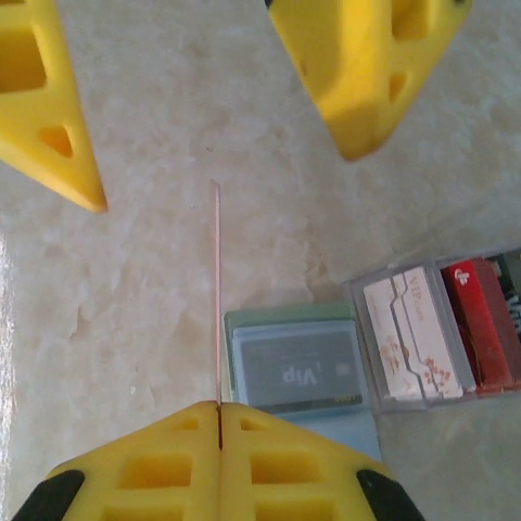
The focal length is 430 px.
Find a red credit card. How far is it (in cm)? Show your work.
Location: (491, 339)
Edge pixels: (466, 261), (507, 388)
Size in pixels = sqrt((507 - 466)**2 + (388 - 261)**2) = 133 px
Real size ~ 8.7 cm
Depth = focal length * real size / size in pixels = 430 * 8.7 / 133 = 28.1 cm
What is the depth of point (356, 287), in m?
0.338
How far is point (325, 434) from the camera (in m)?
0.301
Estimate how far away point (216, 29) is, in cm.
42.0
